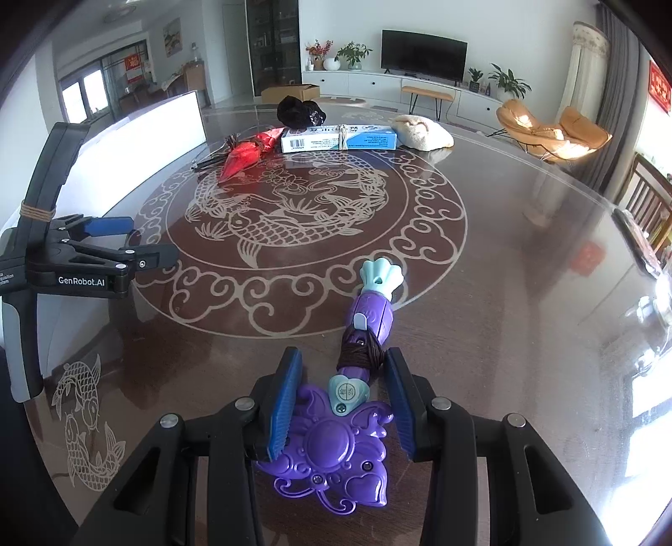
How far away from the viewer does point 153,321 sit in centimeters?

It's 14.1 cm away.

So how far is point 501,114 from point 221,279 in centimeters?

About 203.0 cm, straight-line.

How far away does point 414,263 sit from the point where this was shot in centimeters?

16.9 cm from the camera.

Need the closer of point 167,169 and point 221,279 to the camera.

Point 221,279 is the nearer one.

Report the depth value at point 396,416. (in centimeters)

8.8 cm, roughly.

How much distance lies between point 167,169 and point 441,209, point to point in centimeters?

~37.6 cm

